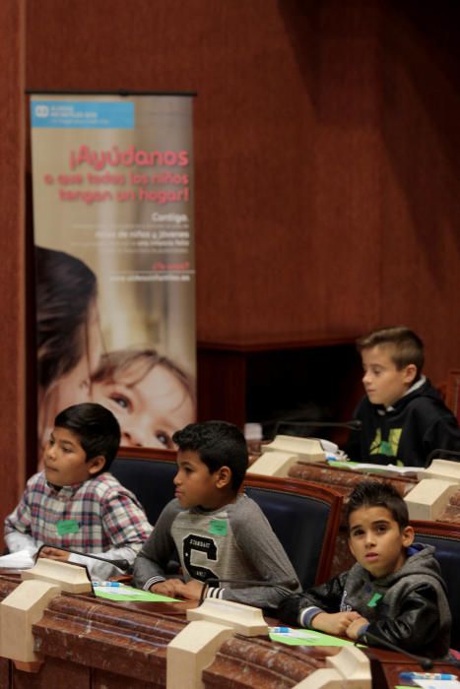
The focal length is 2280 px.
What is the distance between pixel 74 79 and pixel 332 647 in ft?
31.0

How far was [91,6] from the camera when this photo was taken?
1291cm

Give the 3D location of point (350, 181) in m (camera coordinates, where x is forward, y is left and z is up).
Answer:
(14.31, -0.76, 1.02)

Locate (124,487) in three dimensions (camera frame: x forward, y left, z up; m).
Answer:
(6.62, 0.31, -0.42)

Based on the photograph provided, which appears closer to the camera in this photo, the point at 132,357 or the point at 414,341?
the point at 414,341

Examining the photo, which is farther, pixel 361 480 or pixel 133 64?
pixel 133 64

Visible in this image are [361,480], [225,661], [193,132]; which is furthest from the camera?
[193,132]

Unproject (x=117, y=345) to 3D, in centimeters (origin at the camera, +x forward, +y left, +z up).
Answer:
(1151, 57, -1)

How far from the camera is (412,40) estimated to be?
14178 millimetres

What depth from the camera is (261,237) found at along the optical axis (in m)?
14.1

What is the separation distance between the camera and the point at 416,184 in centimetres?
1440

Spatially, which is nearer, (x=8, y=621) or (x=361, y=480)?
(x=8, y=621)

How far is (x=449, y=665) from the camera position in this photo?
148 inches

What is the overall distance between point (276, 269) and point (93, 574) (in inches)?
328

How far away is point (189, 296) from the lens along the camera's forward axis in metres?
11.6

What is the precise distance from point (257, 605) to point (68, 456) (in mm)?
1342

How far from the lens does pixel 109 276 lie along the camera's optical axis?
11560 millimetres

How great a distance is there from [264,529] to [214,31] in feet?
27.8

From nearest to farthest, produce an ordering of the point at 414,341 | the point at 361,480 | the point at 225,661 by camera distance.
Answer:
the point at 225,661, the point at 361,480, the point at 414,341

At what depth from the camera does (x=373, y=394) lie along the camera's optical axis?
8341 millimetres

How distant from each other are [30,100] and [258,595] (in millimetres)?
6784

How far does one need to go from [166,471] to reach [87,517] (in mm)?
467

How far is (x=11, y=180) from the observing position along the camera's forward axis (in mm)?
9090
